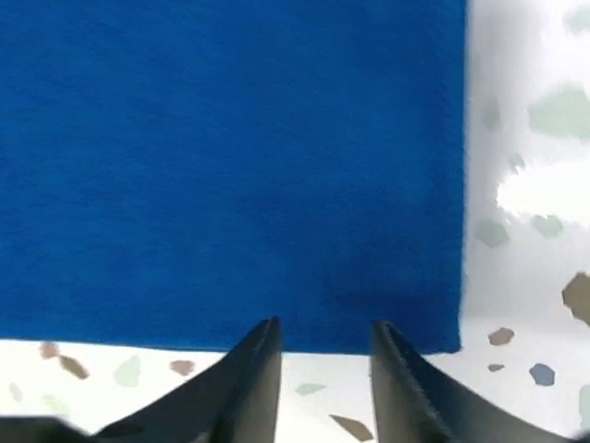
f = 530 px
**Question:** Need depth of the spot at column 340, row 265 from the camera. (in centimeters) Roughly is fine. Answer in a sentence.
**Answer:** From the lens, the spot at column 340, row 265 is about 17 centimeters away.

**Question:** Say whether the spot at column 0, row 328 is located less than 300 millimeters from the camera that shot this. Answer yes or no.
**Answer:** yes

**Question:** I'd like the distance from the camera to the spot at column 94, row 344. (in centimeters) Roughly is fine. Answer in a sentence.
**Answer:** The z-distance from the camera to the spot at column 94, row 344 is 21 centimeters.

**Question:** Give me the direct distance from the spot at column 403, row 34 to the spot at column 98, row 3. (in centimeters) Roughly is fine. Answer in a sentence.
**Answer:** In the real scene, the spot at column 403, row 34 and the spot at column 98, row 3 are separated by 9 centimeters, point to point.

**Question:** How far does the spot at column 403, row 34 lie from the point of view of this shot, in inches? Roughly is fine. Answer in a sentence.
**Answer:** Relative to the camera, the spot at column 403, row 34 sits at a depth of 6 inches.

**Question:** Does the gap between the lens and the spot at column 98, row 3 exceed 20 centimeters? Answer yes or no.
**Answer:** no

